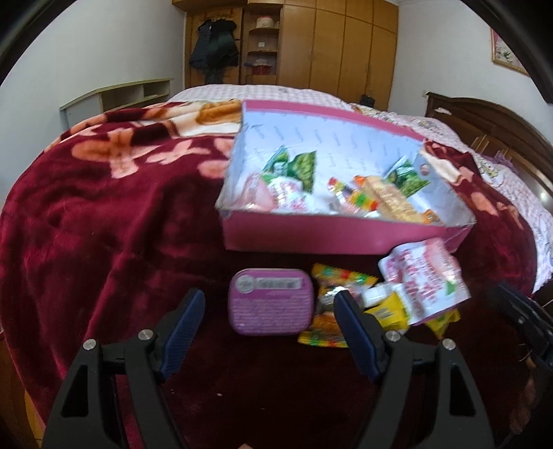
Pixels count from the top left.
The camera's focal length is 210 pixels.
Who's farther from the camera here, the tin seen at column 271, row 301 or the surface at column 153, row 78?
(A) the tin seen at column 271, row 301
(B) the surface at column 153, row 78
B
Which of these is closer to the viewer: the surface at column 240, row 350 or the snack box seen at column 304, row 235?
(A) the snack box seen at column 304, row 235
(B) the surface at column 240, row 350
B
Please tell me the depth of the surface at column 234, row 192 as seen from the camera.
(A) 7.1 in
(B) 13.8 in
A
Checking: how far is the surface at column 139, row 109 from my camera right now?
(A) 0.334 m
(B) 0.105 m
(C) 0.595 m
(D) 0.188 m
A
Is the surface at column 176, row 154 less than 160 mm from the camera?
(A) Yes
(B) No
B
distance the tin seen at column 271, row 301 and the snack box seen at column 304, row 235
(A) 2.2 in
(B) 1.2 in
A
